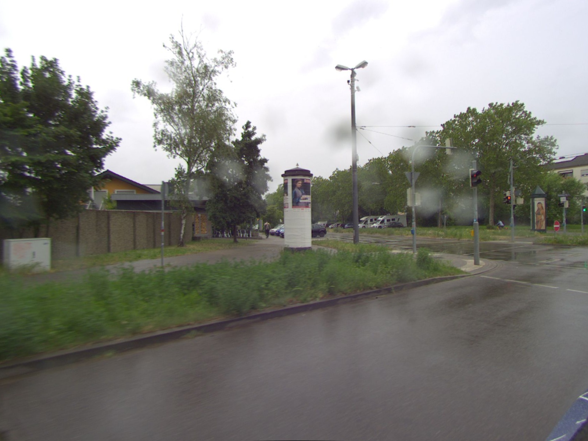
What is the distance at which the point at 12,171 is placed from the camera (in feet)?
40.4

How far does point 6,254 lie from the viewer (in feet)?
35.3

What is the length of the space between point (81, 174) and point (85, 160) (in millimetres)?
907

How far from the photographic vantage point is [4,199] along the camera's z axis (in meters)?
14.9

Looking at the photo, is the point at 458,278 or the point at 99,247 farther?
the point at 99,247

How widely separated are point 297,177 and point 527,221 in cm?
6435

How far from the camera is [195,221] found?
34702 mm

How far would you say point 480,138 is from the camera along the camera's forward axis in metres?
48.0

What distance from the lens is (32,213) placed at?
45.5 ft

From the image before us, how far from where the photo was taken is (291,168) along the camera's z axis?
734 inches

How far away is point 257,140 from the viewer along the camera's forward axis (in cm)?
2602

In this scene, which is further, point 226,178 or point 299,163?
point 226,178

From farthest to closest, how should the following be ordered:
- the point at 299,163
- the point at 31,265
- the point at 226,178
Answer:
the point at 226,178 > the point at 299,163 > the point at 31,265

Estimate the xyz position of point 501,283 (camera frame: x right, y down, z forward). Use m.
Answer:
(4.64, 1.36, 8.13)

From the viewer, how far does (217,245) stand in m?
24.1

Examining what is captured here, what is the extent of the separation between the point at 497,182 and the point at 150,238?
43.3 meters

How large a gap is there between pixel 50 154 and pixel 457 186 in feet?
162

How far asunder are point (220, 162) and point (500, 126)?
34736 millimetres

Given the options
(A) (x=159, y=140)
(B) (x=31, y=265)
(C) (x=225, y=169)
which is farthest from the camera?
(C) (x=225, y=169)

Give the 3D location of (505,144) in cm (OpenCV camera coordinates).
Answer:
(2555, -877, 4352)

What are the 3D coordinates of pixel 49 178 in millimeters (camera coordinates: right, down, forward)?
(-8641, -1453, 13024)

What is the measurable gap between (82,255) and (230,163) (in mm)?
11197
